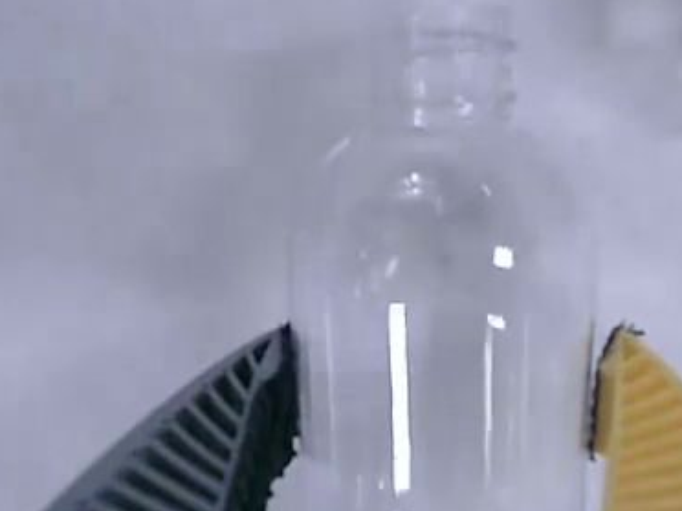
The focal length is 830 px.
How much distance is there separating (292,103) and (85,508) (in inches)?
2.48

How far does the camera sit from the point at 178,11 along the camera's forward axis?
0.121 metres

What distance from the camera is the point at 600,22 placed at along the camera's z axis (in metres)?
0.121

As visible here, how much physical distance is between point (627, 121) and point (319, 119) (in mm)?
47

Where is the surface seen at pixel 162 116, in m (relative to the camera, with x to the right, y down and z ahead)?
(-0.027, -0.021, 0.125)

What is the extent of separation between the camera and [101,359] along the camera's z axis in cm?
13.6

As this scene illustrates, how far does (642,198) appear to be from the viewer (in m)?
0.129

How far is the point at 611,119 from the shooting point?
125 millimetres

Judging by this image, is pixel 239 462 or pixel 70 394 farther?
pixel 70 394

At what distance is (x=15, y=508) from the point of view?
144mm

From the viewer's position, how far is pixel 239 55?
122 millimetres

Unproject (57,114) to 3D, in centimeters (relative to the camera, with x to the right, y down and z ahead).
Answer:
(-4.2, -2.1, 12.5)

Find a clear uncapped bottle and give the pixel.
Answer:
(444, 317)

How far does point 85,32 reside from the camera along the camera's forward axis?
12.2 centimetres

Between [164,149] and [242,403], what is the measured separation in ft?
0.135
